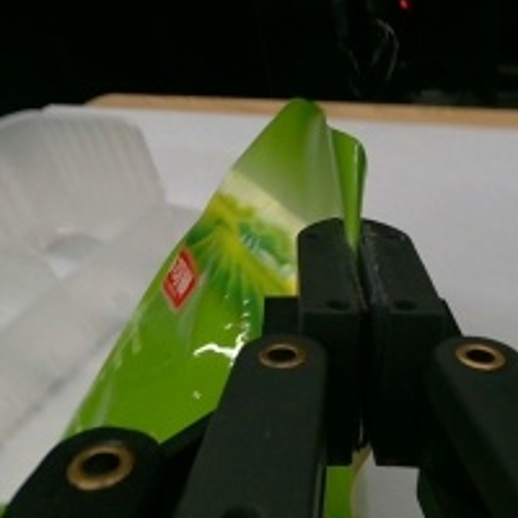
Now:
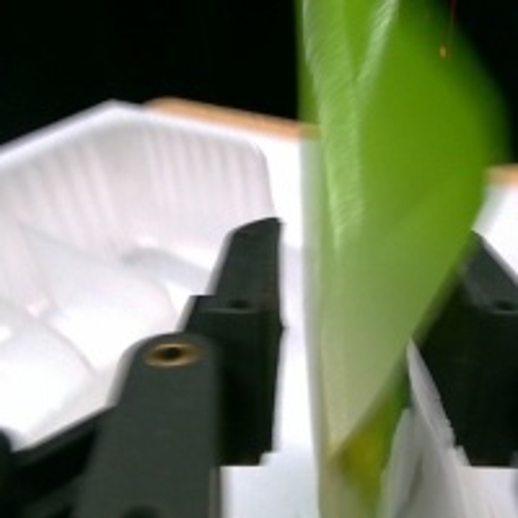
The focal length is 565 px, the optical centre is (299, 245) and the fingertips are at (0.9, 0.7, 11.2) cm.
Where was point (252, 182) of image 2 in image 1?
[136, 157]
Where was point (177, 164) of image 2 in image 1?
[74, 151]
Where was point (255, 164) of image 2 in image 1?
[134, 139]
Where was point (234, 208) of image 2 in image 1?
[129, 186]
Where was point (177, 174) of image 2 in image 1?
[77, 161]
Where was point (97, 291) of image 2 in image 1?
[20, 284]
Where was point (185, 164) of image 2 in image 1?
[80, 150]
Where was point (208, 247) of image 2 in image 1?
[117, 227]
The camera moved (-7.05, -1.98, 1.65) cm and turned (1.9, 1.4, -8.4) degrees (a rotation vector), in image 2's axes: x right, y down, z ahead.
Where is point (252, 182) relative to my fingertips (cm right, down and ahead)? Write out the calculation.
Same point in image 1: (136, 157)
Lens distortion: small
Without the rotation = (136, 157) rotated by (-1.9, -1.4, 8.4) degrees = (135, 152)
Disparity in x = 135 - 252 = -117 px
Pixels from centre = 135 - 299 = -164 px
Depth = (focal length * move right - pixels from centre * move ahead) / disparity = (565 * (-7.05) - (-164) * 1.65) / (-117) = (-3983.25 - (-270.6)) / (-117) = -3712.65 / (-117) = 31.7 cm
Right of the camera = (x - centre x) * depth / focal length = (252 - 299) * 31.7 / 565 = -2.6 cm
Down from the camera = (y - centre y) * depth / focal length = (182 - 245) * 31.7 / 565 = -3.5 cm
Offset = (right, down, depth) - fingertips = (-2.6, -3.5, 31.7) - (0.9, 0.7, 11.2) = (-3.5, -4.2, 20.5) cm
Is that point where the fingertips would close? no
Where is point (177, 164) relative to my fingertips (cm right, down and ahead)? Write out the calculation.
Same point in image 1: (74, 151)
Lens distortion: small
Without the rotation = (74, 151) rotated by (-1.9, -1.4, 8.4) degrees = (74, 136)
Disparity in x = 74 - 177 = -103 px
Pixels from centre = 74 - 299 = -225 px
Depth = (focal length * move right - pixels from centre * move ahead) / disparity = (565 * (-7.05) - (-225) * 1.65) / (-103) = (-3983.25 - (-371.25)) / (-103) = -3612 / (-103) = 35.1 cm
Right of the camera = (x - centre x) * depth / focal length = (177 - 299) * 35.1 / 565 = -7.6 cm
Down from the camera = (y - centre y) * depth / focal length = (164 - 245) * 35.1 / 565 = -5.0 cm
Offset = (right, down, depth) - fingertips = (-7.6, -5.0, 35.1) - (0.9, 0.7, 11.2) = (-8.5, -5.7, 23.9) cm
Is that point where the fingertips would close? no
